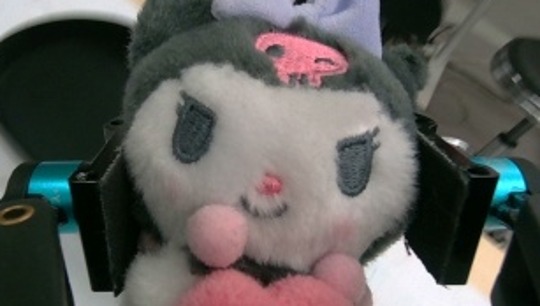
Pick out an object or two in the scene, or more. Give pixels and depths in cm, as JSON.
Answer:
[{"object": "plush toy", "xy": [259, 185], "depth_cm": 7.4}]

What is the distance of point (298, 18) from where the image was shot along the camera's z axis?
95mm

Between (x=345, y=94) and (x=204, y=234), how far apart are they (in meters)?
0.041

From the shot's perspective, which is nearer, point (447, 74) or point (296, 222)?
point (296, 222)

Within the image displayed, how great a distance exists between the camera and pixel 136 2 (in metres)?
0.405

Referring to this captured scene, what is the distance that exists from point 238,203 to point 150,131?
0.024m

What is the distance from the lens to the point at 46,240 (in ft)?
0.199

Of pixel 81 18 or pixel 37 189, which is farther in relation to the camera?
pixel 81 18

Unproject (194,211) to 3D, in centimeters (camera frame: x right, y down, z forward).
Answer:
(-1.5, 1.2, 7.4)

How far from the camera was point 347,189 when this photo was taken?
3.07 inches

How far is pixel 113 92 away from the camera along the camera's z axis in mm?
319

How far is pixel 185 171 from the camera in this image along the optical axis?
75 mm

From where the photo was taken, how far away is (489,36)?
1.774 m

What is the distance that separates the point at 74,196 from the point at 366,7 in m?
0.081

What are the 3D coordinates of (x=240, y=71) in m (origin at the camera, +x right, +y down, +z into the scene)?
(-0.006, -0.017, 0.080)

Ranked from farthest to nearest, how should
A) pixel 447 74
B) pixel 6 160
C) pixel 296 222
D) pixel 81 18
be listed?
1. pixel 447 74
2. pixel 81 18
3. pixel 6 160
4. pixel 296 222

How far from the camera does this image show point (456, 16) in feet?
5.736

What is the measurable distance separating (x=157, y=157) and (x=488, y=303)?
0.318 m
